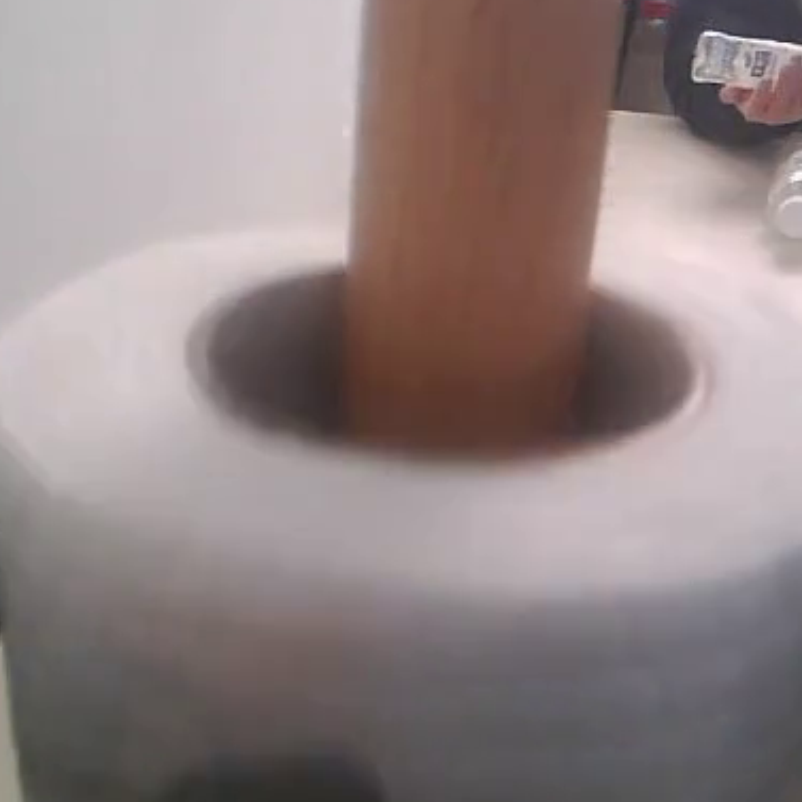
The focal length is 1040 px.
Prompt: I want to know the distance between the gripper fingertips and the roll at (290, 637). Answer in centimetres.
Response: Close to 5 cm.

